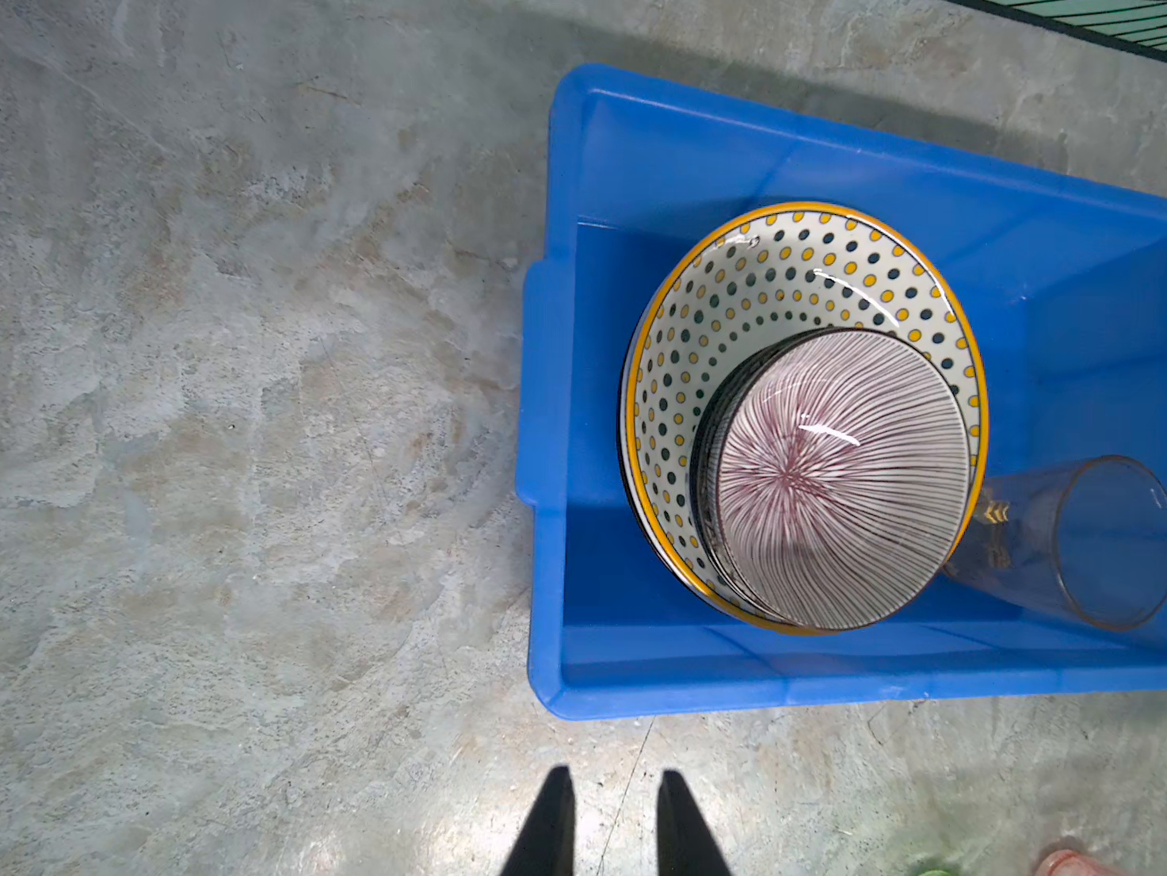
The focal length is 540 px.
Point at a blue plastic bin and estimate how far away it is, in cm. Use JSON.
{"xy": [1075, 266], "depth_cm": 33.5}
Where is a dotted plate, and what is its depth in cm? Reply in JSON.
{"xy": [800, 266], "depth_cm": 29.1}
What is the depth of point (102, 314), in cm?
25.6
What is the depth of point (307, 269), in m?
0.277
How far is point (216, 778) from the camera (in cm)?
26.1
